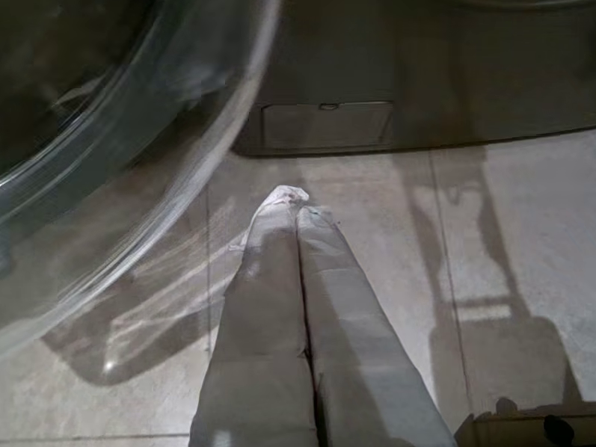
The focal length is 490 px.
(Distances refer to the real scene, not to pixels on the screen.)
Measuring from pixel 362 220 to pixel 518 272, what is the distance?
227mm

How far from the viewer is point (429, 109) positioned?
2.159 ft

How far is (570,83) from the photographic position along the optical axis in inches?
25.61

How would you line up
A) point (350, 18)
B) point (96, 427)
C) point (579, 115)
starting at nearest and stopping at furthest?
point (350, 18) < point (96, 427) < point (579, 115)

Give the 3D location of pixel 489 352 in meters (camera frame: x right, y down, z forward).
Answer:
(0.253, 0.173, 0.670)

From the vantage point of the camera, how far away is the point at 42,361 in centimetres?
62.5

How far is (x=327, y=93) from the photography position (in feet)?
1.931

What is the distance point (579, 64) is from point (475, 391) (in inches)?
16.52

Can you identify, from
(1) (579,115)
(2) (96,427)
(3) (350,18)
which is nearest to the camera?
(3) (350,18)

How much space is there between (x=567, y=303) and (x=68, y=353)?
0.688 meters

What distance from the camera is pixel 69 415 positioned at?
0.604m

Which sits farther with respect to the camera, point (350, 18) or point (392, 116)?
point (392, 116)

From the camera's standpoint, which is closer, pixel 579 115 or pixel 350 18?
pixel 350 18

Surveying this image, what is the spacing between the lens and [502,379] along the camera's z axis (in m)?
0.659

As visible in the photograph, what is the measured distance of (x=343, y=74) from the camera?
55.7cm

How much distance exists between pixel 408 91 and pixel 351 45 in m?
0.129

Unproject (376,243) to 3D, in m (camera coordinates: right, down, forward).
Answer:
(0.110, 0.028, 0.713)

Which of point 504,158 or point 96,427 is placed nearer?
point 96,427

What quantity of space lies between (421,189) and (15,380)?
63.5 cm

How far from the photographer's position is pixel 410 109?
2.136ft

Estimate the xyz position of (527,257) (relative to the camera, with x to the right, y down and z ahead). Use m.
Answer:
(0.322, 0.049, 0.720)

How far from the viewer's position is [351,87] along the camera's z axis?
0.582 m

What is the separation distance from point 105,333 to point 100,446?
14.7cm
